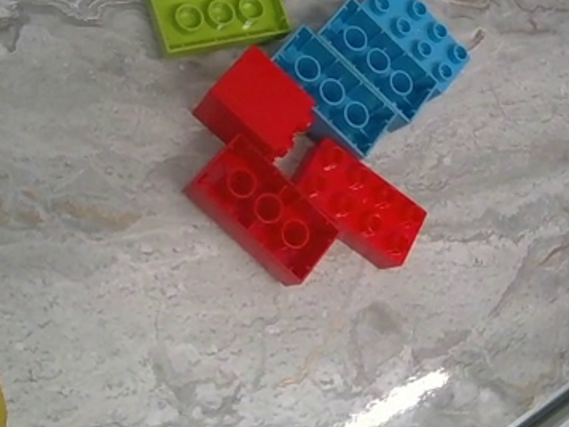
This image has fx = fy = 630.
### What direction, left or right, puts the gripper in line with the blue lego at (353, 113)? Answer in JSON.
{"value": "right"}

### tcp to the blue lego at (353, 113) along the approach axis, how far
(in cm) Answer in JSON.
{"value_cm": 21.6}

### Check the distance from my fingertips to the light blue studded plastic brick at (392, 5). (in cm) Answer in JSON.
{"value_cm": 26.6}

